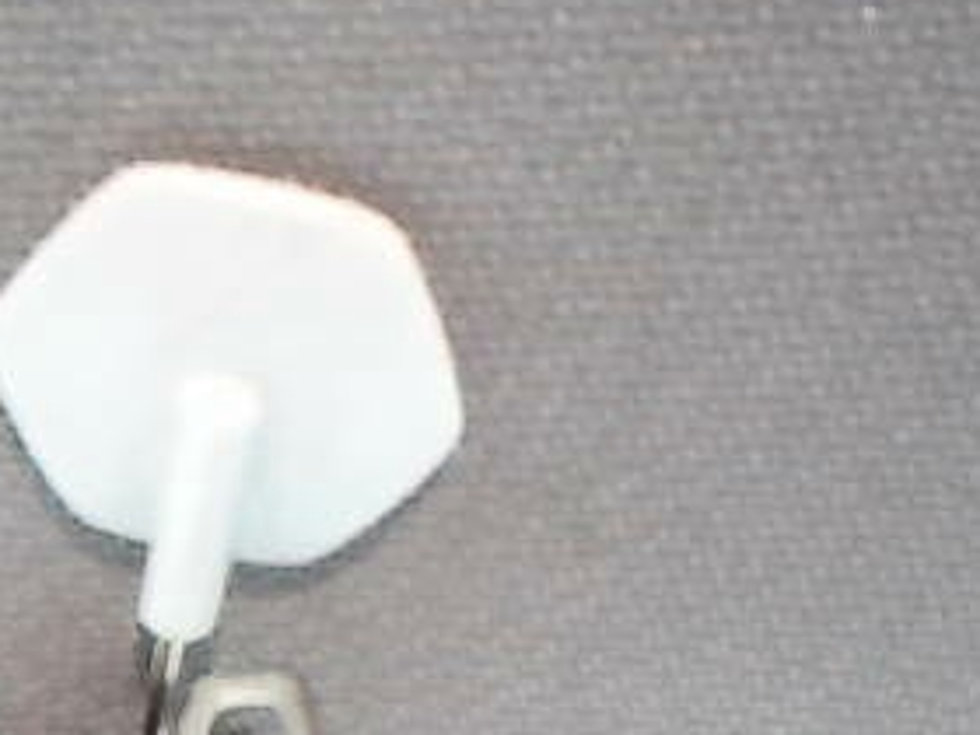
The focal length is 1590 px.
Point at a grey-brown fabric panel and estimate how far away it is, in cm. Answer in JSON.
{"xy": [943, 145], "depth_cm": 10.4}
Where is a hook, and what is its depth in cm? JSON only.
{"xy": [225, 365], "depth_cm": 11.2}
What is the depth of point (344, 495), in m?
0.117
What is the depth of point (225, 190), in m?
0.104
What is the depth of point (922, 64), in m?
0.101
